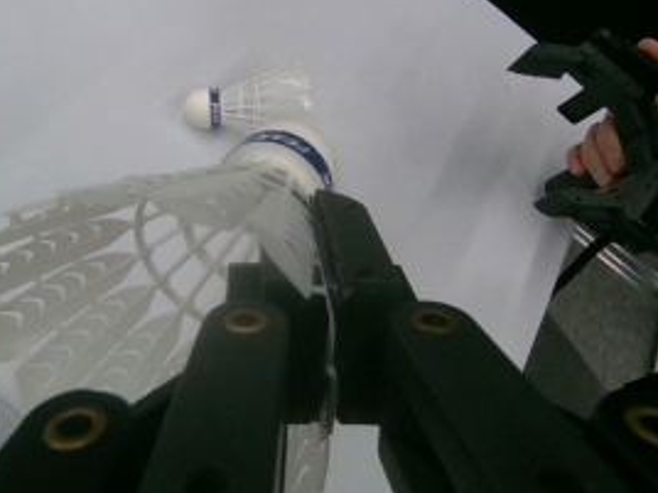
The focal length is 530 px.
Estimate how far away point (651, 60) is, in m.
0.337
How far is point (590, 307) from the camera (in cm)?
134.7
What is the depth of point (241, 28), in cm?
39.9
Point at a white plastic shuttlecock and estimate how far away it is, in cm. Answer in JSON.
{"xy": [268, 99], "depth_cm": 32.9}
